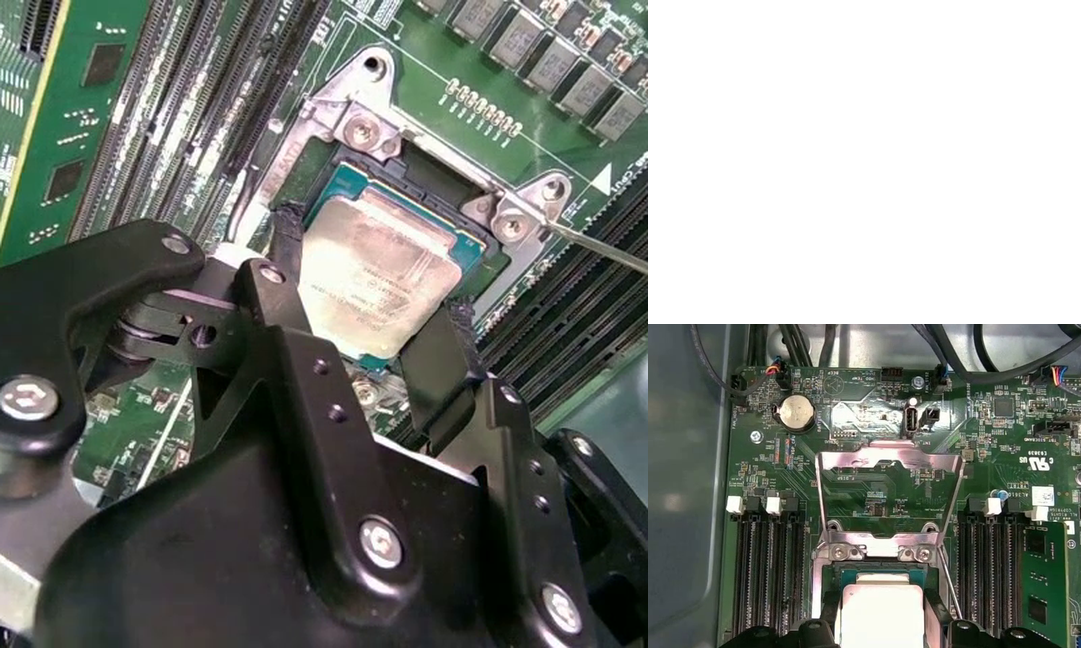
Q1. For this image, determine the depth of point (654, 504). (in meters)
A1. About 0.114 m.

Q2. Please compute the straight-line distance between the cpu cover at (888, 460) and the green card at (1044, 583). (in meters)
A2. My estimate is 0.102 m.

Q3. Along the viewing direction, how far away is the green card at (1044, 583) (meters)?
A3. About 0.141 m from the camera.

